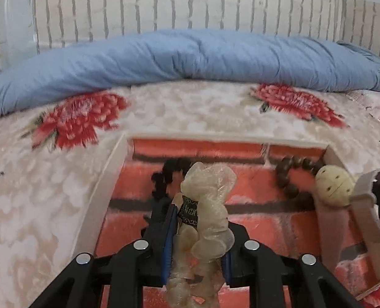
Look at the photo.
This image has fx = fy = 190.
**At what distance from the camera does the brick-patterned tray near (103, 194) appear (centimetres)?**
~19.1 centimetres

**Out of the surface at (98, 14) and the surface at (233, 29), which is closer in?**
the surface at (98, 14)

**Of the surface at (127, 238) and the surface at (186, 7), which sits deeper in the scene?**
the surface at (186, 7)

**how far away is the surface at (116, 29) from the camera in this shot
Use centimetres.**
~71.8 centimetres

**Check whether the surface at (339, 219) lies at a greater depth than the surface at (214, 160). (yes/no)**
no

**Give an estimate of the distance between the brick-patterned tray near (103, 194) and the surface at (214, 160). Use centimetres.**
~15.4 centimetres

**What is the true 3D distance from the surface at (127, 238) to the surface at (116, 29) (centimetres)?**
~92.4 centimetres

